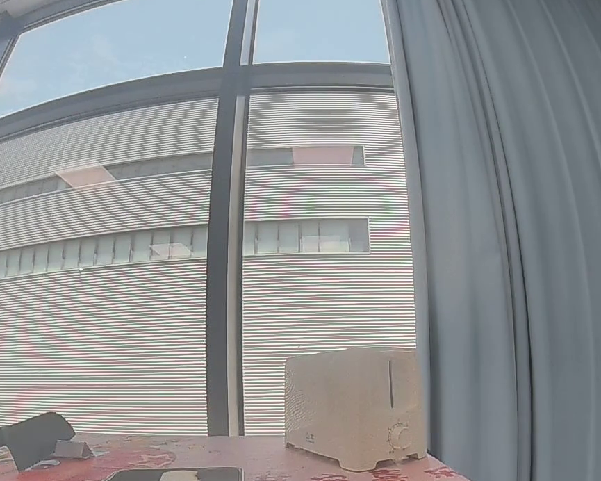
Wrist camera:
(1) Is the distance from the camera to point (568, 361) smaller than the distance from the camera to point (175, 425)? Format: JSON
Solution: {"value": true}
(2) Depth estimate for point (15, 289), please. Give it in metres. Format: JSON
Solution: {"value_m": 1.203}
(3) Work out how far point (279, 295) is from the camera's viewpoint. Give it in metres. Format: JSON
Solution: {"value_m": 1.114}
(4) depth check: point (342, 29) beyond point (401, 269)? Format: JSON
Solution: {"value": true}
